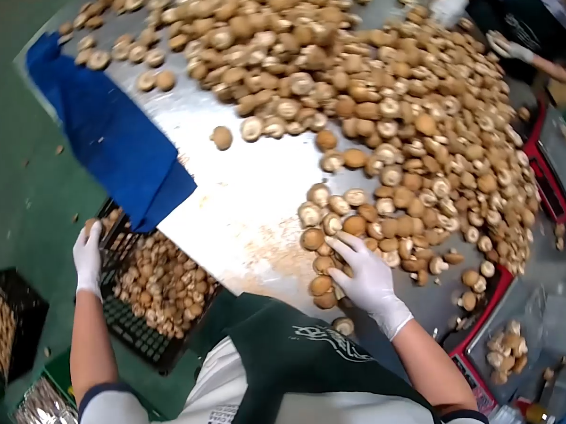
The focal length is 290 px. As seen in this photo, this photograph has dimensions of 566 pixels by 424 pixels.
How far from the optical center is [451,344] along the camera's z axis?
0.513m

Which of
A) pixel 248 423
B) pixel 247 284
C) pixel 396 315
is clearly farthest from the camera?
pixel 247 284

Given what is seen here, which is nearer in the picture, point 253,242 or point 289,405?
point 289,405

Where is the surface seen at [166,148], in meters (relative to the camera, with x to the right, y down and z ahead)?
(-0.213, -0.120, 0.496)

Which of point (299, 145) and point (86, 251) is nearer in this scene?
point (86, 251)

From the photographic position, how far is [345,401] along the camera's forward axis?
0.204 m

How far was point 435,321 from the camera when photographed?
0.588m

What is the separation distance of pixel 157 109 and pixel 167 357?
0.707 meters

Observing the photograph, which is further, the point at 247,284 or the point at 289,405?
the point at 247,284

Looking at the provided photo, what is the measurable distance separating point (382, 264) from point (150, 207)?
1.367 feet

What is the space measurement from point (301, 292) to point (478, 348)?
0.401 metres

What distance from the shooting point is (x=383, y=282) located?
17.16 inches

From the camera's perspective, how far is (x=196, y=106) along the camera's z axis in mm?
513

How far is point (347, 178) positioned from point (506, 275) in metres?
0.442

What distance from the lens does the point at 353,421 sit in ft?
0.605

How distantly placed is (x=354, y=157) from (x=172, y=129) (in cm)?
34.6

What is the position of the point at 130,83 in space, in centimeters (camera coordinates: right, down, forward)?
(-31.3, -27.2, 49.5)

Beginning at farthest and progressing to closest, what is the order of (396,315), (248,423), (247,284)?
(247,284)
(396,315)
(248,423)

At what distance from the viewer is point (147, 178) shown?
1.597 feet

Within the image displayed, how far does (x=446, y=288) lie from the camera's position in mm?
586

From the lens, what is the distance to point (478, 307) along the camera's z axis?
0.553 m

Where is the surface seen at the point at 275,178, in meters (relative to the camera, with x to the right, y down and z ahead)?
(-0.014, -0.063, 0.536)

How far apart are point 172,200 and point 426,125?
0.498m
